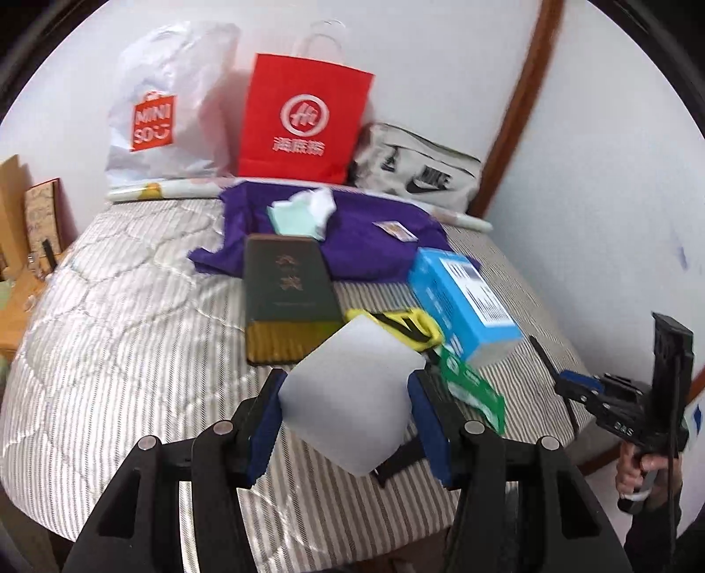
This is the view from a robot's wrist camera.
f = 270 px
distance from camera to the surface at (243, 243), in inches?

Its depth is about 10.2 in.

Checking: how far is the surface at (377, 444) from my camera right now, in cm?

The camera is 10.8 cm from the surface at (377, 444).

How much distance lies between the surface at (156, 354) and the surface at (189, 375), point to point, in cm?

It's about 4.2 cm.

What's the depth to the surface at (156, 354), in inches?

Roughly 8.0 in from the viewpoint.

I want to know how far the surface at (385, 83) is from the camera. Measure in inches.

I'd estimate 19.2 in.

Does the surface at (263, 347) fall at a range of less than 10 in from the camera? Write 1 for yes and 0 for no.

1

